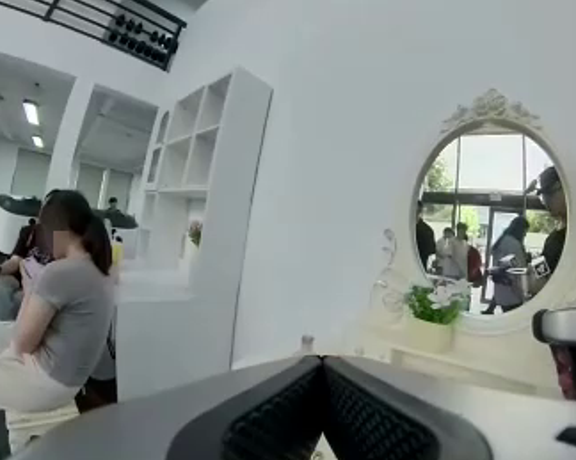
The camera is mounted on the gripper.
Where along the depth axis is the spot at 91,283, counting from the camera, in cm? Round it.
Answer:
84 cm
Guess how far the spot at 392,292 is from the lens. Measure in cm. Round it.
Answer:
80 cm
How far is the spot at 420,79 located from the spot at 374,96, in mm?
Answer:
195 mm
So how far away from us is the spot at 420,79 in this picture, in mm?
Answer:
819 mm
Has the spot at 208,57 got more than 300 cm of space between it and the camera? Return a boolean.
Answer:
false
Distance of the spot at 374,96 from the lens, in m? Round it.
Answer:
0.96 m
